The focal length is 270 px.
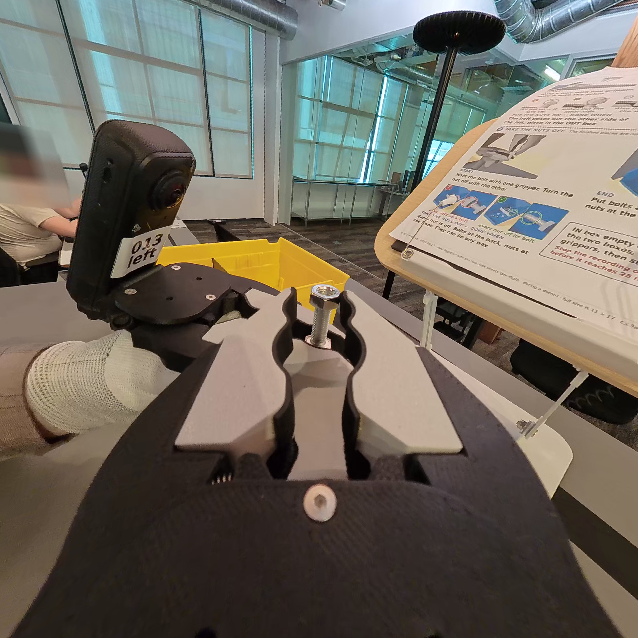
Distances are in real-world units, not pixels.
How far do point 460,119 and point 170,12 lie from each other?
14.524 feet

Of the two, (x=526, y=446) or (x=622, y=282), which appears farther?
(x=526, y=446)

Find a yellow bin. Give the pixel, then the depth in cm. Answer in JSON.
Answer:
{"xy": [262, 262], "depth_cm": 53.5}

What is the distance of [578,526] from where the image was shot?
0.240 meters

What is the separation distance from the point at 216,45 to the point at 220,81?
0.407 m

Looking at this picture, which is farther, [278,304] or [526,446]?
[526,446]

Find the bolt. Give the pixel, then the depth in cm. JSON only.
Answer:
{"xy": [319, 328], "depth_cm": 15.8}

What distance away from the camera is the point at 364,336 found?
0.099 meters

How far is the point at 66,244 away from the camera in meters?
1.583

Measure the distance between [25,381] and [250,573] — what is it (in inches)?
8.33

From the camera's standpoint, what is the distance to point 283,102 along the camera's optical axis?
4.437m

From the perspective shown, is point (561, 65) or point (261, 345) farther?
point (561, 65)

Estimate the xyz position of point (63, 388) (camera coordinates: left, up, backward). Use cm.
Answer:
(15.8, -4.3, -16.6)

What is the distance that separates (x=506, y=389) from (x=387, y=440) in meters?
0.413

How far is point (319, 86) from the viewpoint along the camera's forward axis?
453.7 centimetres

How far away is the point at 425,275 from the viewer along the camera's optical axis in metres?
0.271

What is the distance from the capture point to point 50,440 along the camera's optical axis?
182 millimetres

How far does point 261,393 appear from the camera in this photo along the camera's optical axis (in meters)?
0.076

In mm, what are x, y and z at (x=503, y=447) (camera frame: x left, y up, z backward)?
(-44, -30, -63)

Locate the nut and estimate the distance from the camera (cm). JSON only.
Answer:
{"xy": [324, 296], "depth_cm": 14.6}
